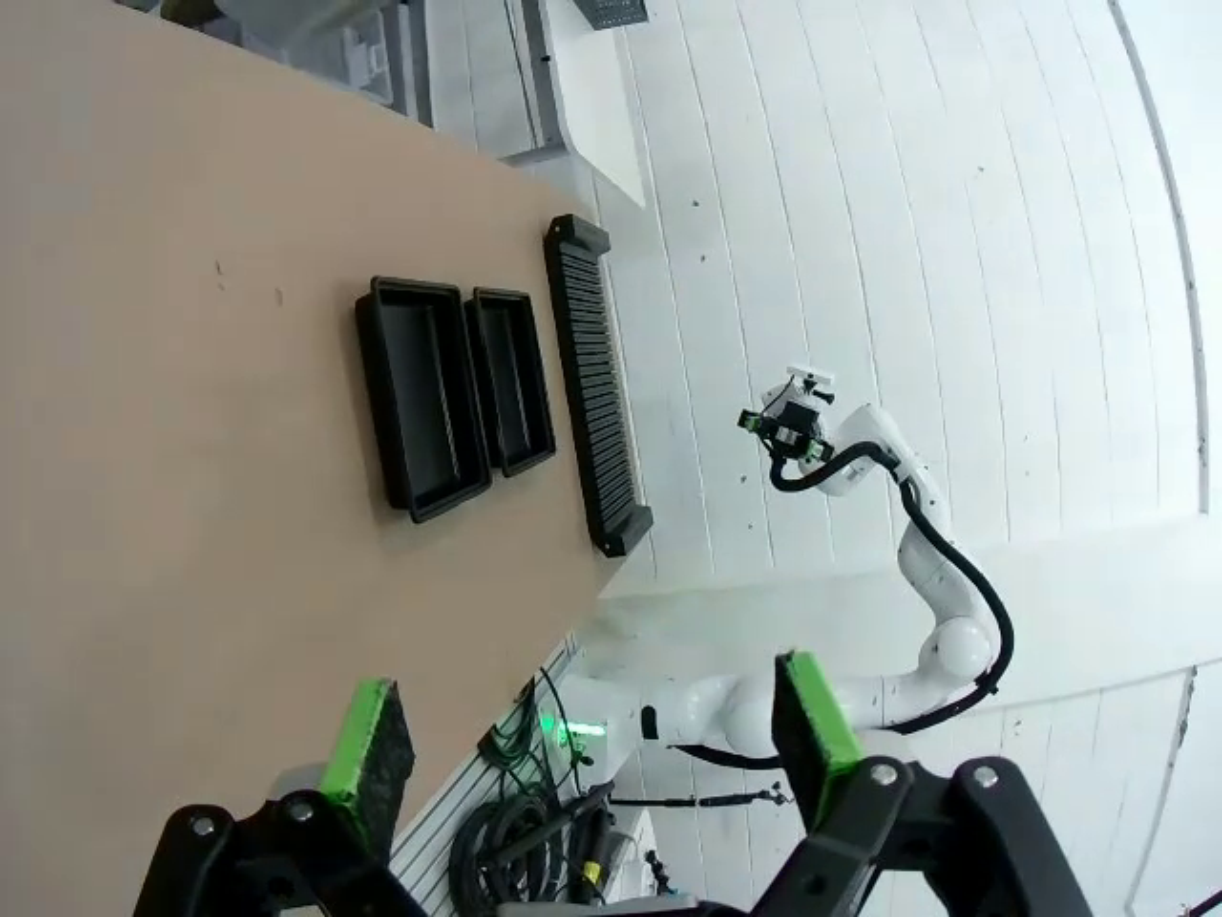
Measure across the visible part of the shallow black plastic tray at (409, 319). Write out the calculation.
True span ≈ 19.3 cm
Edge pixels: (404, 280), (442, 512)
Span in pixels = √((442 − 404)² + (512 − 280)²) = 235 px
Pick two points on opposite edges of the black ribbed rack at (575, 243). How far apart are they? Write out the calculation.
True span ≈ 47.6 cm
Edge pixels: (571, 214), (625, 554)
Span in pixels = √((625 − 571)² + (554 − 214)²) = 344 px
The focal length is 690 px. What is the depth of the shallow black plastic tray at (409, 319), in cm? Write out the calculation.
Depth = focal length × true span / span in pixels = 690 × 19.3 / 235 = 56.7 cm
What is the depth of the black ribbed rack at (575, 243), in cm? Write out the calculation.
Depth = focal length × true span / span in pixels = 690 × 47.6 / 344 = 95.5 cm
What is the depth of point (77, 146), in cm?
25.5
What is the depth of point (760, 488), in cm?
210.3
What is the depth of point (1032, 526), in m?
1.888
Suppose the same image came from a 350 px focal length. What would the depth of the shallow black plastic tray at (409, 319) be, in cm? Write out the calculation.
Depth = focal length × true span / span in pixels = 350 × 19.3 / 235 = 28.7 cm
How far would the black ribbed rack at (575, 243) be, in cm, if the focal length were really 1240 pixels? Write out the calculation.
Depth = focal length × true span / span in pixels = 1240 × 47.6 / 344 = 171.6 cm
